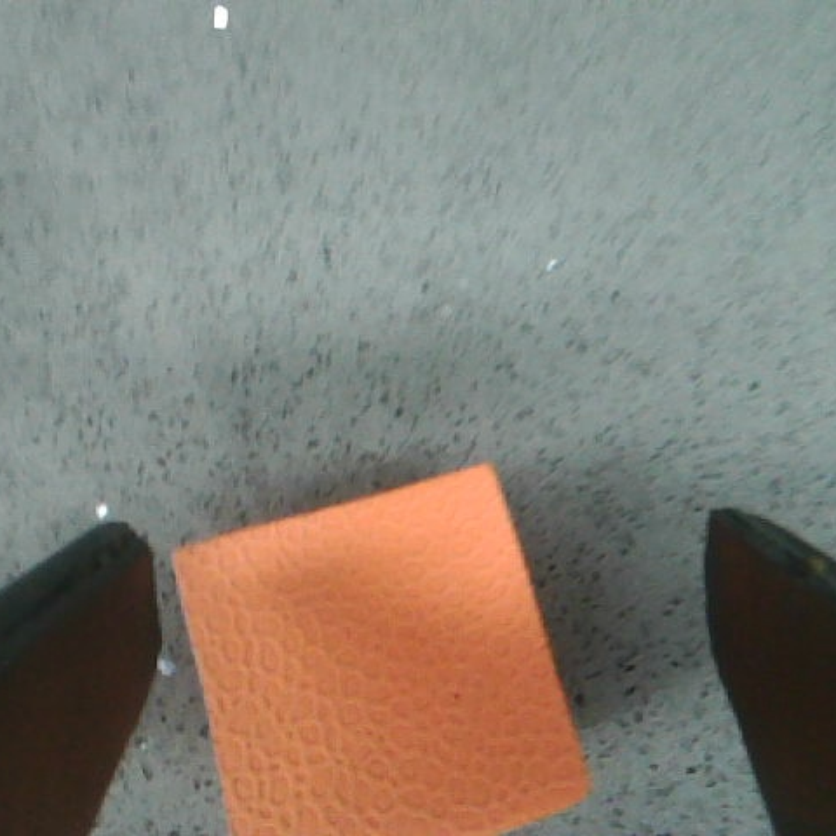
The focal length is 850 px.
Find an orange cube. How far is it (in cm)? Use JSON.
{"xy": [385, 697], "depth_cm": 14.2}
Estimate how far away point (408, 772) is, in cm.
13.8
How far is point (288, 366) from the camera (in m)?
0.226
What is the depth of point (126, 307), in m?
0.227
